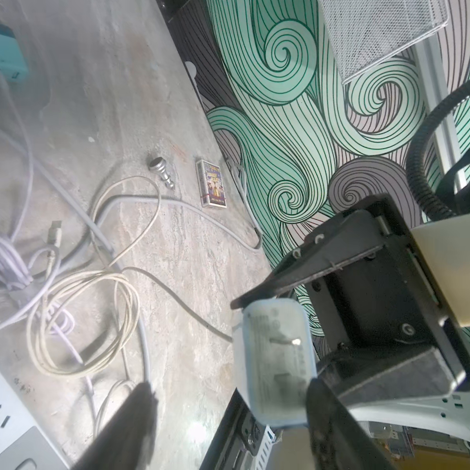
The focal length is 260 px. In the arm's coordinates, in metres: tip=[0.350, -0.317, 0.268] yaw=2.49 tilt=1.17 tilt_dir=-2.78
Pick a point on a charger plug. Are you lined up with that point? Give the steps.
Charger plug: pixel (272, 362)
Going straight down, the gripper lands at: (11, 377)
Gap right in the image ≈ 0.013 m
Gap up in the image ≈ 0.008 m
Image right, in the arm's axes = (cos(yaw), sin(yaw)) = (cos(2.49), sin(2.49)) = (-0.795, 0.606)
Image up, in the arm's axes = (-sin(yaw), cos(yaw)) = (-0.606, -0.795)
Move = gap right × image right + gap up × image up = 0.013 × (-0.795, 0.606) + 0.008 × (-0.606, -0.795) = (-0.015, 0.002) m
Goal = tip + move = (0.350, -0.317) + (-0.015, 0.002) = (0.335, -0.315) m
Distance to move = √((-0.015)² + 0.002²) = 0.015 m
Lined up (within 0.02 m)? 0.015 < 0.02, so yes
